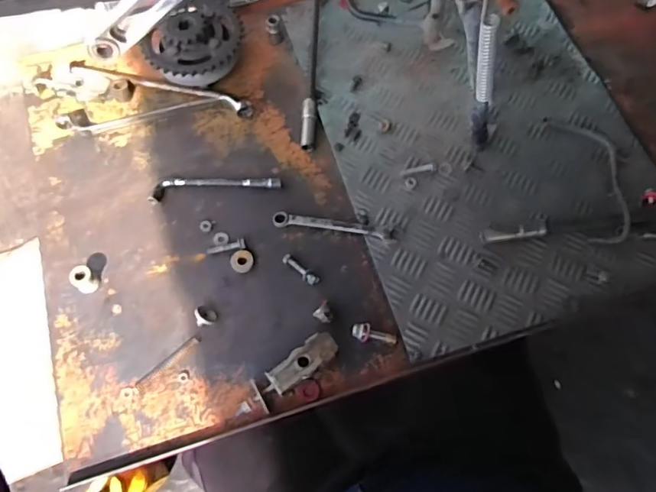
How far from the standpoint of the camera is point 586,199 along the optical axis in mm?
651

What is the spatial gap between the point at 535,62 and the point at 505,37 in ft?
0.185

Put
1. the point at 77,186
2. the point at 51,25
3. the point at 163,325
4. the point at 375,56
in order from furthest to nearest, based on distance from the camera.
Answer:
the point at 51,25, the point at 375,56, the point at 77,186, the point at 163,325

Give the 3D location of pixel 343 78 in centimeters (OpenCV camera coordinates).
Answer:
(2.3, -24.1, 72.3)

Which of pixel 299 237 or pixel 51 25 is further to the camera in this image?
pixel 51 25

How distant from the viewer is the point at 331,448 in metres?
0.714

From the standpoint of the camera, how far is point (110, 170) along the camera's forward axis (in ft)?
2.219

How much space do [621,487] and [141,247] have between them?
0.908 metres

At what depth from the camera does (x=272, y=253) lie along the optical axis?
0.623m

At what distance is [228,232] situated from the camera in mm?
634

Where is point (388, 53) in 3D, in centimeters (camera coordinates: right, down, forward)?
(8.9, -28.6, 74.5)

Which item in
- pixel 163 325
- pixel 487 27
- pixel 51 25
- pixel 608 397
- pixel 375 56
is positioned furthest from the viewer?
pixel 51 25

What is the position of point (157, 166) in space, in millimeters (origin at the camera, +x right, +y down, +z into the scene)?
(-230, -106, 677)

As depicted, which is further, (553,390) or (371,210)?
(553,390)

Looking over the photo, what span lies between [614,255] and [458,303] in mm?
202

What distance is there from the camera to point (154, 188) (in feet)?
2.123

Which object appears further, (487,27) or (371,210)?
(371,210)

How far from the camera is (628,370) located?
3.224 ft

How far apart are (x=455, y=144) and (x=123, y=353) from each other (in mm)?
499

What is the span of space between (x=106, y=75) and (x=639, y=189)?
2.422ft

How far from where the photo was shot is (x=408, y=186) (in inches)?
26.04

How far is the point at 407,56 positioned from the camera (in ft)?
2.421

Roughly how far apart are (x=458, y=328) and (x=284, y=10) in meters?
0.548
